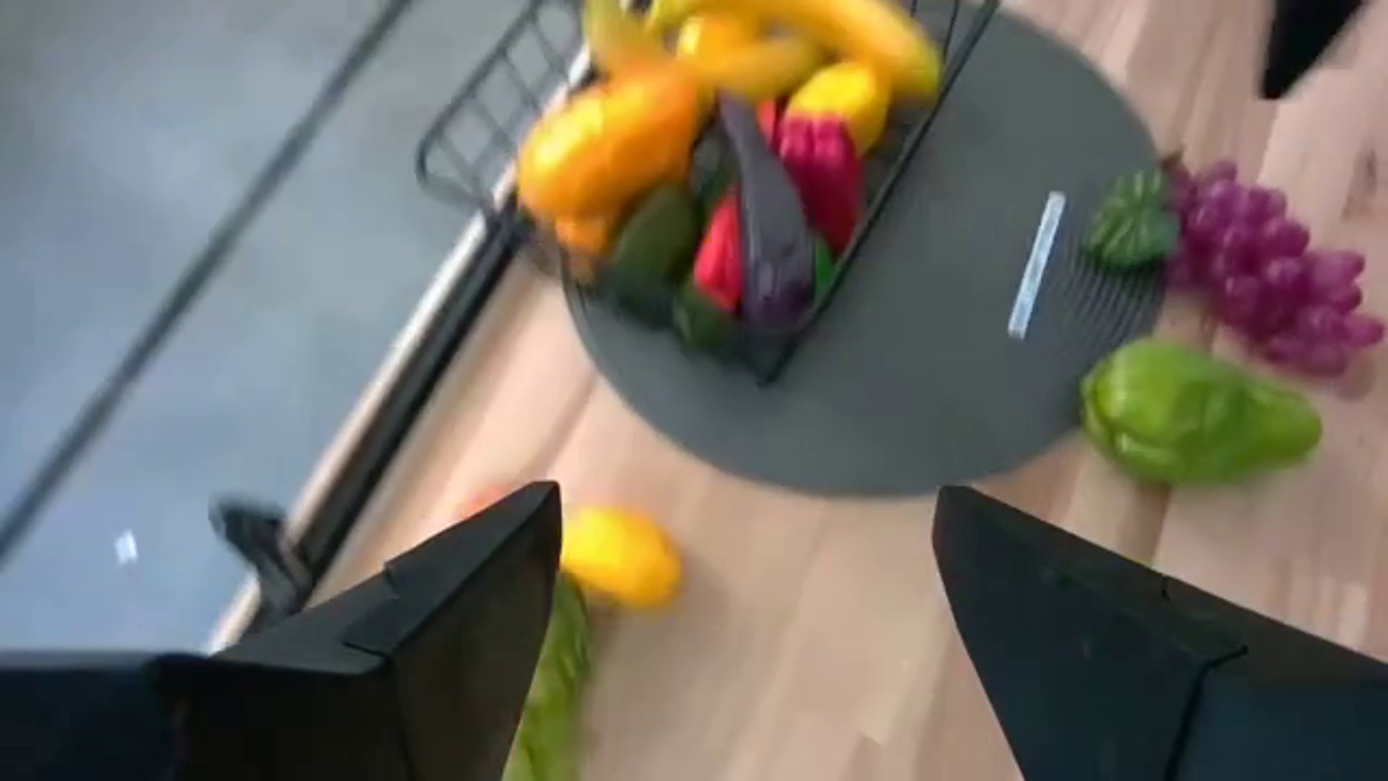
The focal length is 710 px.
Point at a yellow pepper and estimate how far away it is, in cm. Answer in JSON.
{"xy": [846, 94], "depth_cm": 41.2}
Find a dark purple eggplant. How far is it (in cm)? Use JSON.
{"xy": [777, 239], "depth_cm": 33.6}
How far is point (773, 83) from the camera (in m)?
0.43
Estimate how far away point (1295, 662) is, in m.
0.06
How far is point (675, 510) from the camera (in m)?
0.39
